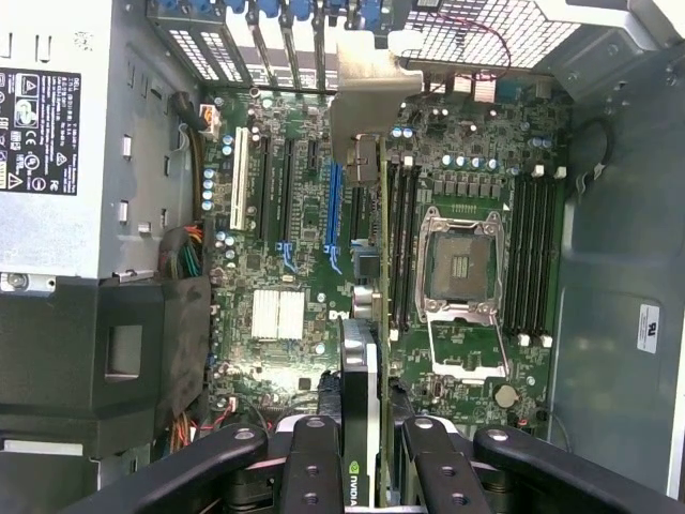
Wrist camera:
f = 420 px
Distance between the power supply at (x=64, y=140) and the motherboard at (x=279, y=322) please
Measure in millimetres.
about 211 millimetres
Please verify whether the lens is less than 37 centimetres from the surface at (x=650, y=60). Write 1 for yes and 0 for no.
1
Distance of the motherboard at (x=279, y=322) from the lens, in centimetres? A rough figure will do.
about 37 centimetres
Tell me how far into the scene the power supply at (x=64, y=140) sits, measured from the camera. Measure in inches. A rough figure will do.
about 9 inches
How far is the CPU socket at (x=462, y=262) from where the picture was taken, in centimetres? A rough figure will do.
about 38 centimetres
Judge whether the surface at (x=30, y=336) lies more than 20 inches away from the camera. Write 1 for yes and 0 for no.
0
